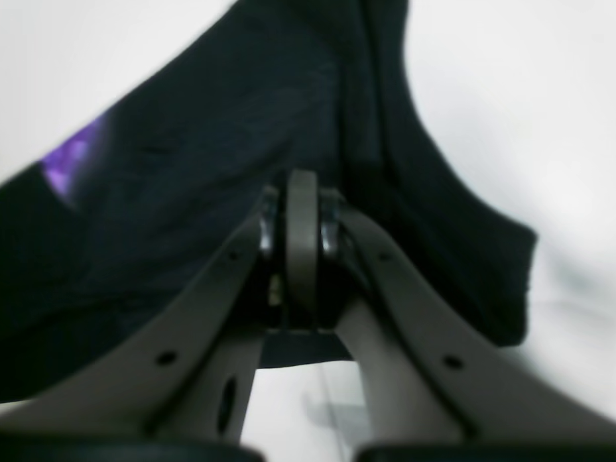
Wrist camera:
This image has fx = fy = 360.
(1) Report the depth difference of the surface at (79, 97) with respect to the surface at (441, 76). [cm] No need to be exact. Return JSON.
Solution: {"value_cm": 8}
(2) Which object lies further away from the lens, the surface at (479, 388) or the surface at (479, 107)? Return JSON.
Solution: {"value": "surface at (479, 107)"}
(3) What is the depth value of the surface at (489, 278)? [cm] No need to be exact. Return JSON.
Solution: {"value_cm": 16}
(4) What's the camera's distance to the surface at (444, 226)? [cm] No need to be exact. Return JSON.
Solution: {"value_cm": 16}
